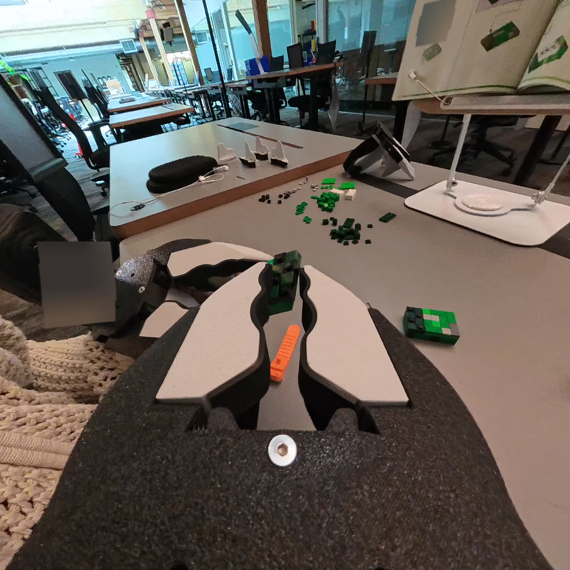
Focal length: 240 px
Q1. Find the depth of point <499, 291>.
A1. About 29.9 cm.

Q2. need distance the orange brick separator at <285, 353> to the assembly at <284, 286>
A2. About 15.0 cm.

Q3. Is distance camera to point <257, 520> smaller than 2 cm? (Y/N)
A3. N.

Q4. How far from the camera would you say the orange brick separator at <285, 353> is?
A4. About 26.5 cm.

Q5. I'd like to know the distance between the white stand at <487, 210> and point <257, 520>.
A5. About 54.7 cm.

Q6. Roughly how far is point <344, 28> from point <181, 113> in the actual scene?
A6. About 410.3 cm.

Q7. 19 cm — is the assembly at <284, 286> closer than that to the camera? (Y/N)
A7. Y.

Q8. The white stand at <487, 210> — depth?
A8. About 41.7 cm.

